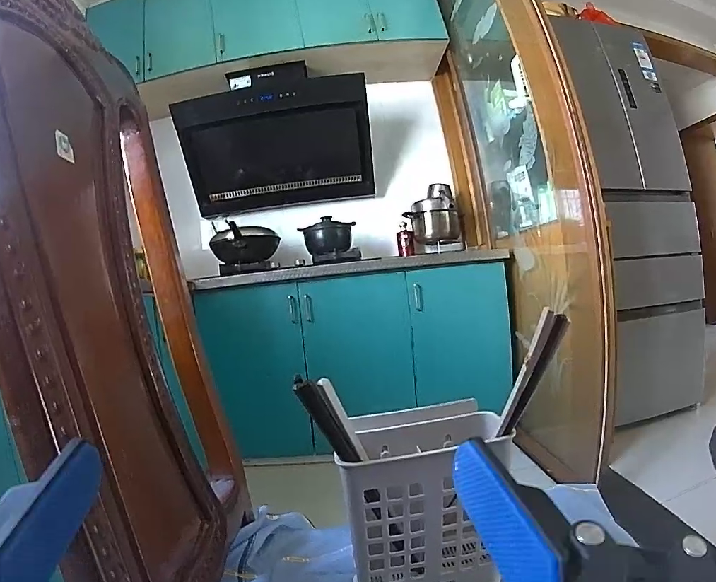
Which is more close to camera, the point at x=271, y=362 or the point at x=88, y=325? That would be the point at x=88, y=325.
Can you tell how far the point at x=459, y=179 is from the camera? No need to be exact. About 218 centimetres from the camera.
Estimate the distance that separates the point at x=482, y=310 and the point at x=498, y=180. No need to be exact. It comes to 56 centimetres.
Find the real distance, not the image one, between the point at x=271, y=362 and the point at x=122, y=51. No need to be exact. I get 169 centimetres.
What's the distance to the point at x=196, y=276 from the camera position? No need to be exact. Approximately 209 centimetres.
